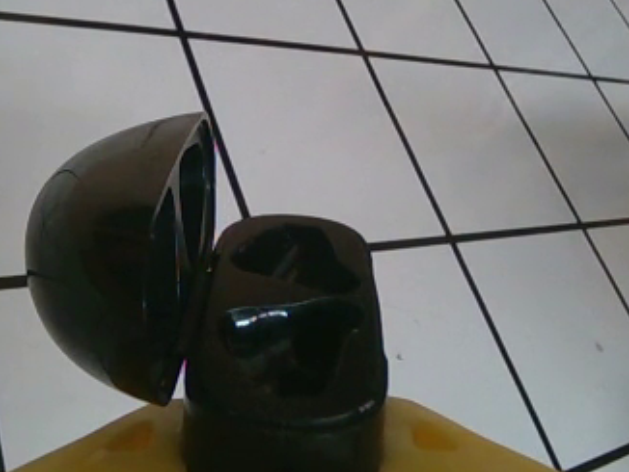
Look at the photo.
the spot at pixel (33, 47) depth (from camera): 25.3 centimetres.
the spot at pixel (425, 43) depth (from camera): 39.8 centimetres.
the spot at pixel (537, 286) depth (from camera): 34.8 centimetres.
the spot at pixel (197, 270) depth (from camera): 8.6 centimetres.
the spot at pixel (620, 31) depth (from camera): 55.8 centimetres.
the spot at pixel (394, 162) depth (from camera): 33.5 centimetres.
